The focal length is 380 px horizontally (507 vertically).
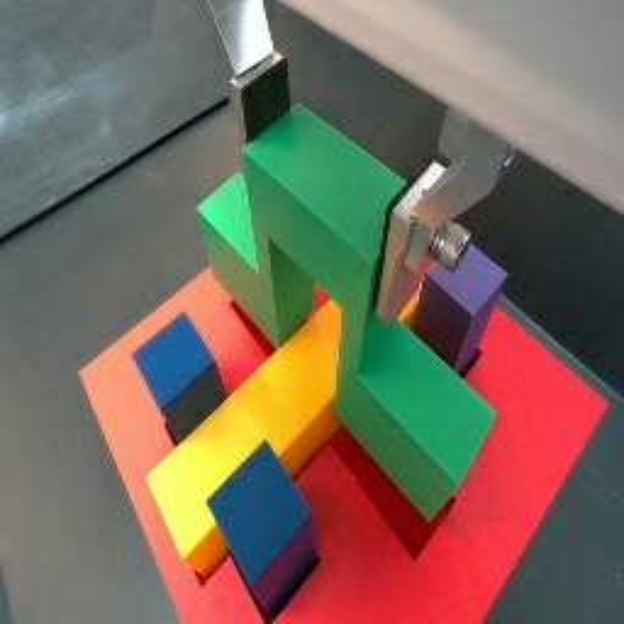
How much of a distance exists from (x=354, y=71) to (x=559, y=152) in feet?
1.131

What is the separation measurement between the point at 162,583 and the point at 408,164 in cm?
32.5

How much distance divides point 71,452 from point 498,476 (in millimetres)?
285

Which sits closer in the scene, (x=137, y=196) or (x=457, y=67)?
(x=457, y=67)

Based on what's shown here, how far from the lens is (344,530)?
19.3 centimetres

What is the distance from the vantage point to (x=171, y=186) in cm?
41.0

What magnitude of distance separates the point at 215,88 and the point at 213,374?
0.370 metres

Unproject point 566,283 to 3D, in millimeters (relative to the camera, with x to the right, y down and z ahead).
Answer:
(194, -15, 279)

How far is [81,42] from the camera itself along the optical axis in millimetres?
409

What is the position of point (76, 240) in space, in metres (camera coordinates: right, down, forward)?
(-0.230, -0.054, 0.380)

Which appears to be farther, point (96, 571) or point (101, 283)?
point (101, 283)

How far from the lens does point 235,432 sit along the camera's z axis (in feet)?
0.622

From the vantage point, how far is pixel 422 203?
0.103 meters

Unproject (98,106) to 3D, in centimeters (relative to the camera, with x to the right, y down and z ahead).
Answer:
(-22.7, -17.0, 41.5)

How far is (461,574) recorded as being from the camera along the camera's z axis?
0.592 ft

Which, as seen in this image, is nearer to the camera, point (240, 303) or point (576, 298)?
point (240, 303)

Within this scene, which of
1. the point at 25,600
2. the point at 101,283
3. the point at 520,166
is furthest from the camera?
the point at 101,283

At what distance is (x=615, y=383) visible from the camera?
0.905 feet

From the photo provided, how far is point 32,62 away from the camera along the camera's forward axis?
391 mm

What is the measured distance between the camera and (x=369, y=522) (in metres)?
0.194

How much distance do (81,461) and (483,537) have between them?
0.265 metres

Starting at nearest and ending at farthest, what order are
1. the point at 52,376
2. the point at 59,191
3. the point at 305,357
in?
1. the point at 305,357
2. the point at 52,376
3. the point at 59,191
